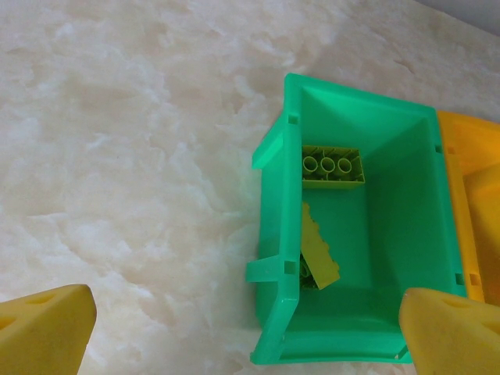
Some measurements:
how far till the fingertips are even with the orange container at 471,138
About 17.3cm.
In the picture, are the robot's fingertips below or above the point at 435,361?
Above.
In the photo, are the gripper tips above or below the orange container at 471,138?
Below.
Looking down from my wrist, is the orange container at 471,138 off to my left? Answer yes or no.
No.
